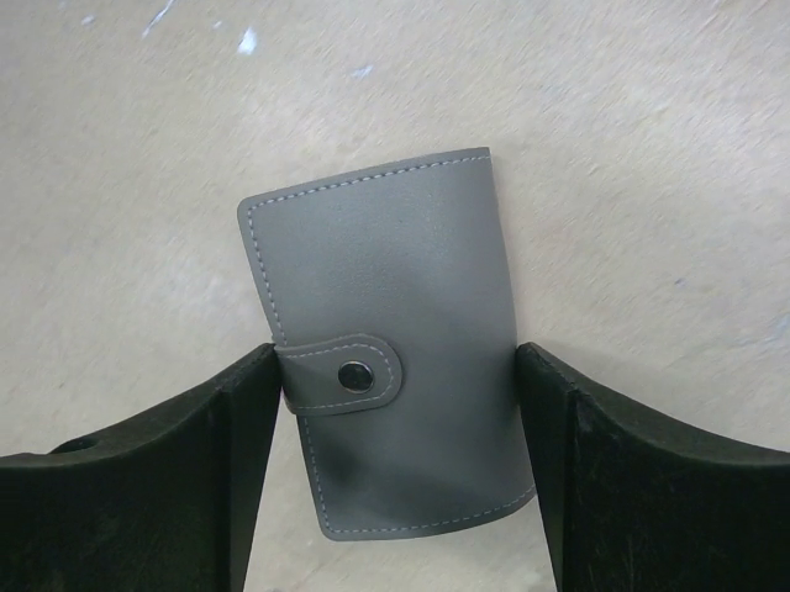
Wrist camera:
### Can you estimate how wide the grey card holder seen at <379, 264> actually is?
About 7.0 cm.

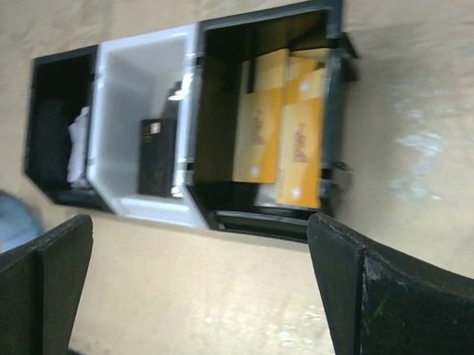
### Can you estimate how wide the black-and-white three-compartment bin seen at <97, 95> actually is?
About 18.5 cm.

